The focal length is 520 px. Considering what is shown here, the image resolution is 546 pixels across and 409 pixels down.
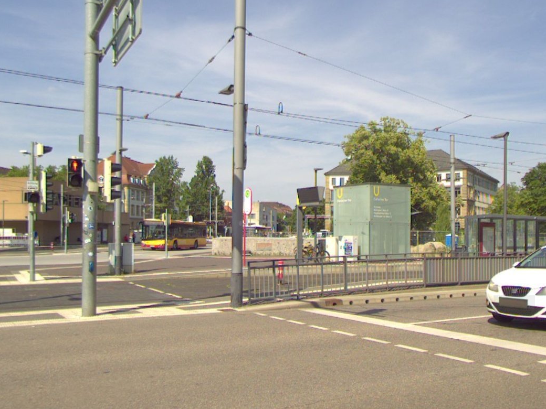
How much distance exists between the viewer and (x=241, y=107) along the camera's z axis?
11629 mm

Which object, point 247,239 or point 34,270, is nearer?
point 34,270

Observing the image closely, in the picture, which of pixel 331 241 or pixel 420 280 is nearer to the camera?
pixel 420 280

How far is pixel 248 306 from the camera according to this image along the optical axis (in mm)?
10755

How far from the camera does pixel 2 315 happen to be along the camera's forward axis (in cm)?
927

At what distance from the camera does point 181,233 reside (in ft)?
179

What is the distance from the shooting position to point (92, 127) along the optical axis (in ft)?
33.5

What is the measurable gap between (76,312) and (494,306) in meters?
7.64

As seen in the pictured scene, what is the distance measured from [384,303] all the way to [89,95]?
7.49 metres

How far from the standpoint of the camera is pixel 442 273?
1508 centimetres

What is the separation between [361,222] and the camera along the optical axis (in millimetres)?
28138

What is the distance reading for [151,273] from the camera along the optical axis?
62.5 feet

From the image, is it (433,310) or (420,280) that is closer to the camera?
(433,310)

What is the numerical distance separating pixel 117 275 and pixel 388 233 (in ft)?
52.1

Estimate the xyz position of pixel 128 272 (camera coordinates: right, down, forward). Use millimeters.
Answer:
(-5565, 2528, 19751)

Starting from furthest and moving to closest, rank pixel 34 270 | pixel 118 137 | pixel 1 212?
pixel 1 212
pixel 118 137
pixel 34 270

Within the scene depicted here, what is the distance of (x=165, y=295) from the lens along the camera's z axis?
1334 cm

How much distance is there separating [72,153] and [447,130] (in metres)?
25.7

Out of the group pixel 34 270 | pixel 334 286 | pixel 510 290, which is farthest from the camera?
pixel 34 270

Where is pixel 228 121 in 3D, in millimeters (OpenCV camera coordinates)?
(-978, -1739, 11274)

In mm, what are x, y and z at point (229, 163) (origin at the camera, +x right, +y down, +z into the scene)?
(-958, -869, 11400)

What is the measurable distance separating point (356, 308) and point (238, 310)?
2466mm

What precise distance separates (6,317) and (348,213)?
21903mm
